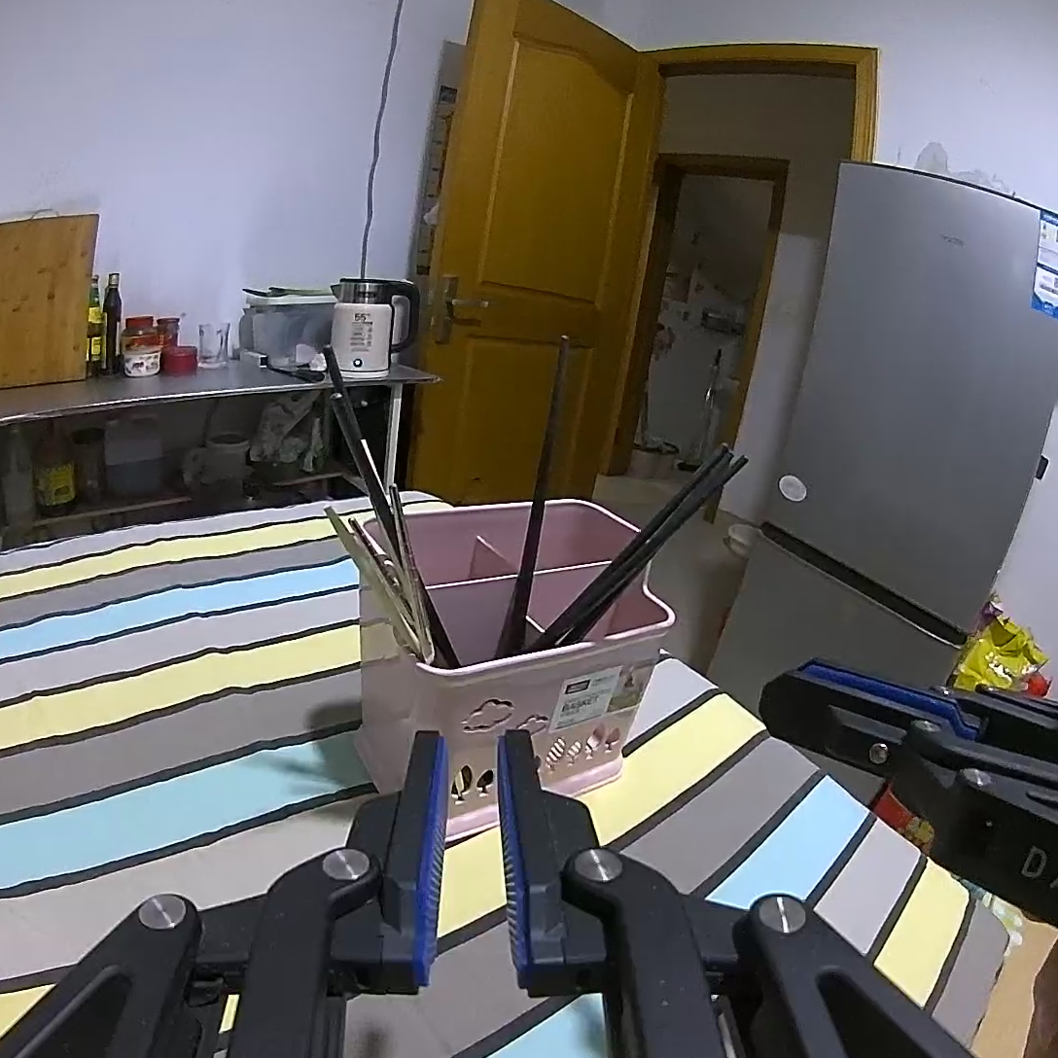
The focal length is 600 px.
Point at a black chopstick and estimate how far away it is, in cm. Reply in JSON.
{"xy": [601, 595], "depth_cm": 26.4}
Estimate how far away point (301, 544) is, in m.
0.572
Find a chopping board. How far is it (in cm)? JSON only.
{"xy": [34, 293], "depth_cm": 103.1}
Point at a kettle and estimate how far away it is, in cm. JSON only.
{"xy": [369, 333], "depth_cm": 127.4}
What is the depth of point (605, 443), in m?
2.169
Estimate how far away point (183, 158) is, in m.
1.130
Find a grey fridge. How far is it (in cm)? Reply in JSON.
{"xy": [935, 363], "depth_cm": 74.3}
